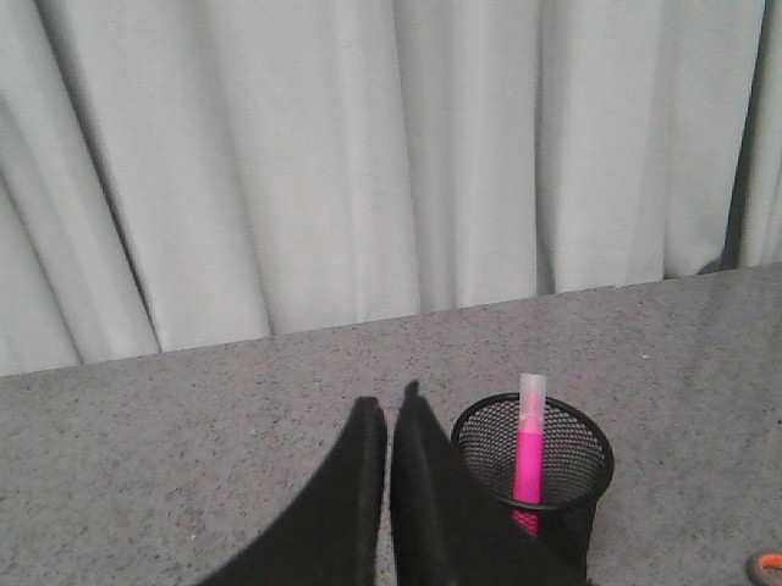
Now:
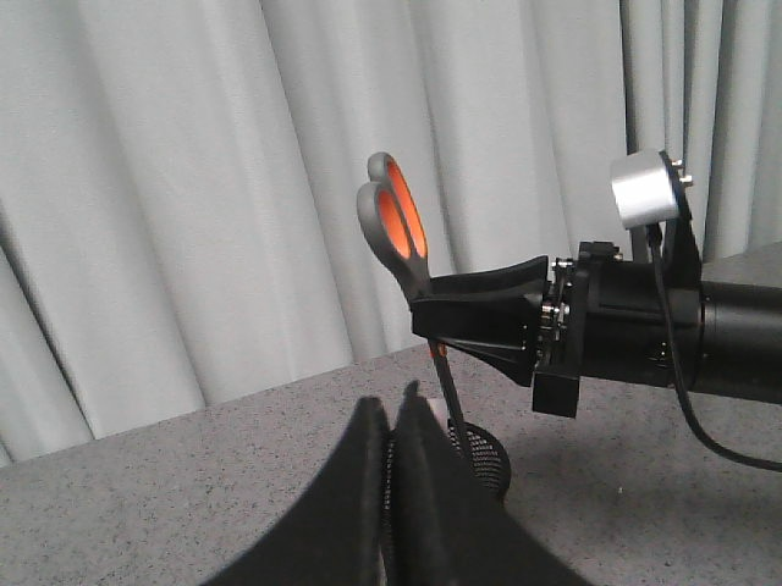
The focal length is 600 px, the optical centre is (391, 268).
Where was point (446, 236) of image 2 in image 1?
[536, 195]
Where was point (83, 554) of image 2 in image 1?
[151, 466]
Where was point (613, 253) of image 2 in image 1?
moved
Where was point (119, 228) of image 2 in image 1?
[211, 145]
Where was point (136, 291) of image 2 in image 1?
[220, 211]
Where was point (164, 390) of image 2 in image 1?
[234, 313]
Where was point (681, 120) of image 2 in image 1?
out of view
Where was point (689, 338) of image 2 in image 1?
moved
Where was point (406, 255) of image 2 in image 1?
moved
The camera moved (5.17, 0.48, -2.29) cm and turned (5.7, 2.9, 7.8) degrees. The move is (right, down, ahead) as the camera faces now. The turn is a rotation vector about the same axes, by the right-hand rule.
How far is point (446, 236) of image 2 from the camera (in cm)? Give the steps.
Match in image 1: (536, 195)
Lens distortion: small
Without the rotation = (536, 195) rotated by (-5.7, -2.9, -7.8) degrees = (496, 239)
Disparity in x = 496 - 446 = 50 px
Pixels from centre = 496 - 391 = 105 px
Depth = (focal length * move right - pixels from centre * move ahead) / disparity = (600 * 5.17 - 105 * (-2.29)) / 50 = (3102 - (-240.45)) / 50 = 3342.45 / 50 = 66.8 cm
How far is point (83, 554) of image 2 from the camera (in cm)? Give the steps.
Match in image 1: (151, 466)
Lens distortion: small
Without the rotation = (151, 466) rotated by (-5.7, -2.9, -7.8) degrees = (139, 575)
Disparity in x = 139 - 83 = 56 px
Pixels from centre = 139 - 391 = -252 px
Depth = (focal length * move right - pixels from centre * move ahead) / disparity = (600 * 5.17 - (-252) * (-2.29)) / 56 = (3102 - 577.08) / 56 = 2524.92 / 56 = 45.1 cm
